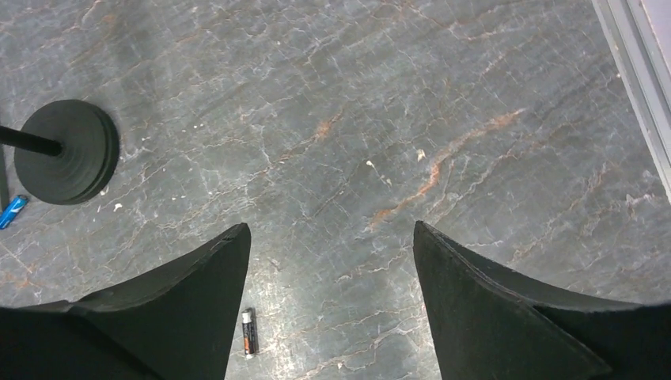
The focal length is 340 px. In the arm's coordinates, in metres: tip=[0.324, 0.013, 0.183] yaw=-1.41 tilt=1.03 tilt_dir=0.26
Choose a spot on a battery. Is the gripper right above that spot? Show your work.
Battery: at (248, 313)
Spot straight below the gripper: (362, 234)
Offset right in the image ≈ -0.109 m
Offset up in the image ≈ -0.074 m
Image right, in the arm's axes = (cos(yaw), sin(yaw)) = (cos(-1.41), sin(-1.41)) = (0.160, -0.987)
Image up, in the arm's axes = (-sin(yaw), cos(yaw)) = (0.987, 0.160)
Move = offset right × image right + offset up × image up = -0.109 × (0.160, -0.987) + (-0.074) × (0.987, 0.160) = (-0.090, 0.096) m
Target = tip + move = (0.324, 0.013) + (-0.090, 0.096) = (0.234, 0.109) m
Distance to move = √((-0.090)² + 0.096²) = 0.132 m
Lined up (within 0.02 m)? 0.132 ≥ 0.02, so no
